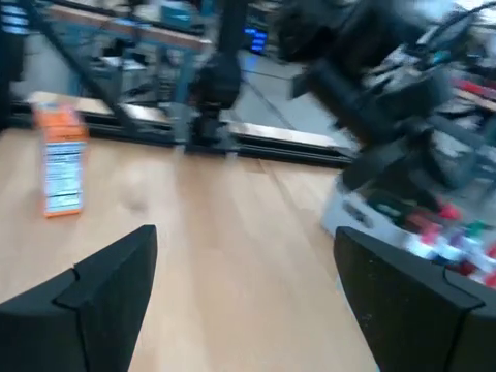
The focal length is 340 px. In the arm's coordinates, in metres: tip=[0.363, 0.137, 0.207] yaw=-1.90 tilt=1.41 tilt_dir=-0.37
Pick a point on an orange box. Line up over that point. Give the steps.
Orange box: pixel (59, 123)
Where the gripper would land: below the image
Error right in the image ≈ -0.167 m
Error up in the image ≈ 0.264 m
Image right, in the arm's axes = (cos(yaw), sin(yaw)) = (cos(-1.90), sin(-1.90)) = (-0.323, -0.946)
Image up, in the arm's axes = (-sin(yaw), cos(yaw)) = (0.946, -0.323)
Move = error right × image right + error up × image up = -0.167 × (-0.323, -0.946) + 0.264 × (0.946, -0.323) = (0.304, 0.073) m
Target = tip + move = (0.363, 0.137) + (0.304, 0.073) = (0.667, 0.210) m
Distance to move = √(0.304² + 0.073²) = 0.313 m
Lined up before moving (within 0.02 m)? 0.313 ≥ 0.02, so no
